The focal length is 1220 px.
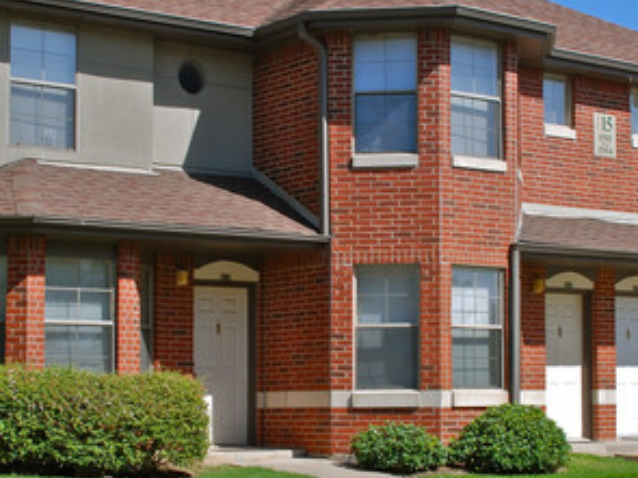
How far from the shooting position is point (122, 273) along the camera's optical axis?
16265mm

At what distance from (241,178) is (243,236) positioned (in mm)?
2350

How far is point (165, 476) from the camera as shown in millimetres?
14629

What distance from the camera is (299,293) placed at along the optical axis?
57.3 feet

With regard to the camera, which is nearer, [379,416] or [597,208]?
[379,416]

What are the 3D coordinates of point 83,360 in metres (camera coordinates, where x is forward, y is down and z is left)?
(15.96, 1.59, 3.09)

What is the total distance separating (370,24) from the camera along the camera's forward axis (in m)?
17.4

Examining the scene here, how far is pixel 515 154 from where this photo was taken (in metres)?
18.0

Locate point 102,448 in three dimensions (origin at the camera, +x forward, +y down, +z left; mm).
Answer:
(13964, 2412, 2488)

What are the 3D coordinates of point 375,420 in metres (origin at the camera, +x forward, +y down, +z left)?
(16.87, 2.52, -0.78)

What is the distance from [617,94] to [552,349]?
15.1 feet

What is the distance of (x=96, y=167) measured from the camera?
17.3 m

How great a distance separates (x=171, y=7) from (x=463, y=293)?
590 centimetres

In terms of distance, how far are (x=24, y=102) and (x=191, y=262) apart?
316cm

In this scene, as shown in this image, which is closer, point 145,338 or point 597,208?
point 145,338

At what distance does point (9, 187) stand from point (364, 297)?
505 centimetres

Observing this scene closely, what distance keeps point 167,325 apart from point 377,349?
2944mm

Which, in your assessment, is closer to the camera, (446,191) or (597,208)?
(446,191)

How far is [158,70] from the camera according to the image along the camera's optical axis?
18.0 metres

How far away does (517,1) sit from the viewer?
21557mm

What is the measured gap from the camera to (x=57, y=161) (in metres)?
17.1
